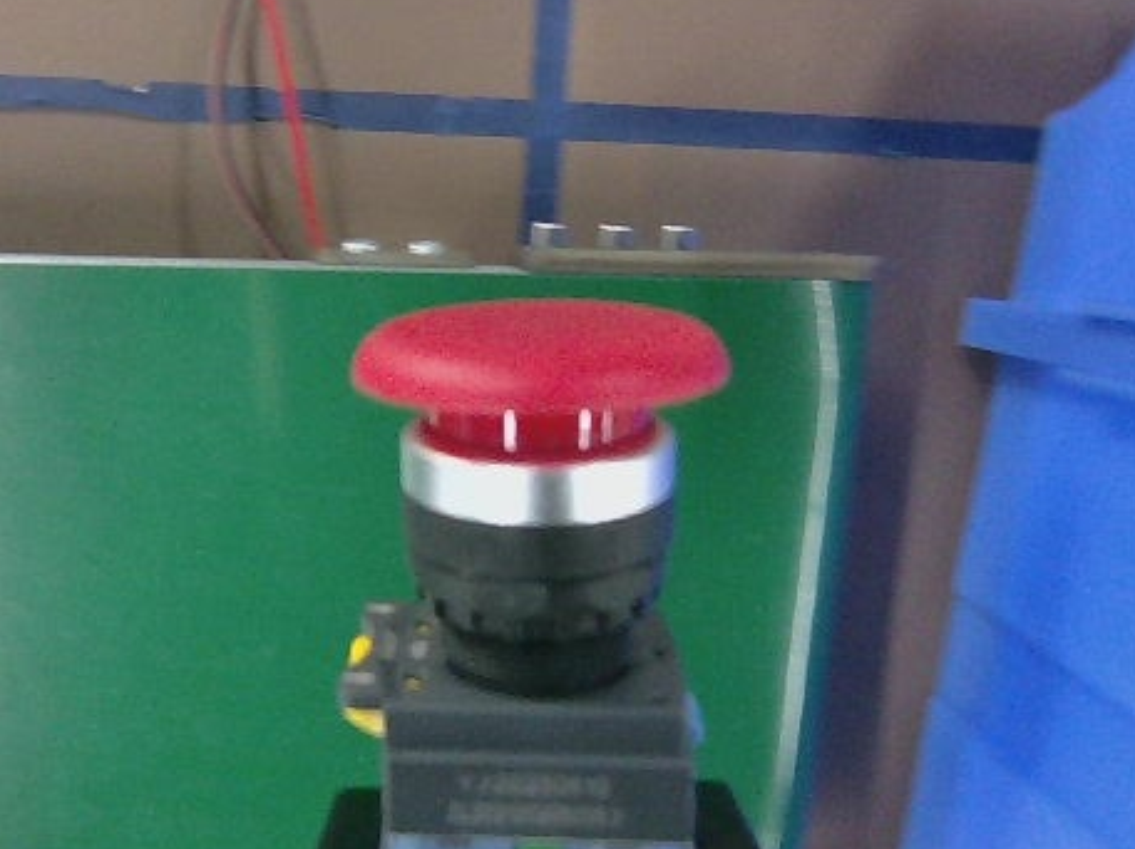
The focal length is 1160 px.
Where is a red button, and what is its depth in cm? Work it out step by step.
Location: (530, 381)
Opposite edges: (353, 381), (726, 381)
Span in pixels = 726 - 353 = 373 px
Physical span: about 4.1 cm
Depth = focal length * physical span / span in pixels = 1160 * 4.1 / 373 = 12.8 cm
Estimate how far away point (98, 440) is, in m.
0.248
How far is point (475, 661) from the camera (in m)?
0.128
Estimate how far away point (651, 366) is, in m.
0.122
